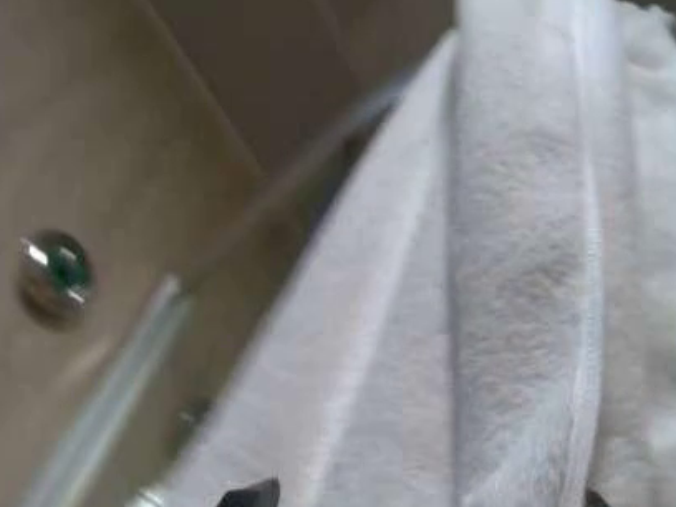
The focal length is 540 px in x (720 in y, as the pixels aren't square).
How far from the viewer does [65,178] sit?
0.830m

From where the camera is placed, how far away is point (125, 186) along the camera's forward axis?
90.9cm

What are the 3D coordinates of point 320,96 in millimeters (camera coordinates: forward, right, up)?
(1044, -30, 221)

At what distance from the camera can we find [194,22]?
1.051m

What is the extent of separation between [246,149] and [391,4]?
38.9 centimetres

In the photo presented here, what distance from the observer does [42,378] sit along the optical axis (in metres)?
0.698

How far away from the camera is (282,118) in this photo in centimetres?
109.1

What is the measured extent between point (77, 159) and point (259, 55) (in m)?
0.355

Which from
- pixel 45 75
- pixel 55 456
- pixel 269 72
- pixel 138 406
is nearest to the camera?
pixel 55 456

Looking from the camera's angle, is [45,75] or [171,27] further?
[171,27]

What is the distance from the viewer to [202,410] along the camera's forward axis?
0.822 m

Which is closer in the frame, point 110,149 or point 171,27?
point 110,149

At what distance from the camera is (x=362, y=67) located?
99.4cm

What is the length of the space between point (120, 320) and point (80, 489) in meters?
0.212

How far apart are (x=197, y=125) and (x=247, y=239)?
384 millimetres

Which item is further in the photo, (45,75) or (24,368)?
(45,75)

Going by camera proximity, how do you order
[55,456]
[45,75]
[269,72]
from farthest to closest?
1. [269,72]
2. [45,75]
3. [55,456]

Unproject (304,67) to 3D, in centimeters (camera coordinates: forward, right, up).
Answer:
(102.8, -5.9, 25.7)

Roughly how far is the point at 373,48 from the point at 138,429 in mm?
607

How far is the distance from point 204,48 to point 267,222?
17.14 inches

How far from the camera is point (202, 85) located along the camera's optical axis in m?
1.109

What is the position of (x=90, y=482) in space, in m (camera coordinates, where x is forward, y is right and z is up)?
(0.659, -0.300, -0.210)

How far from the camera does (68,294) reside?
752mm
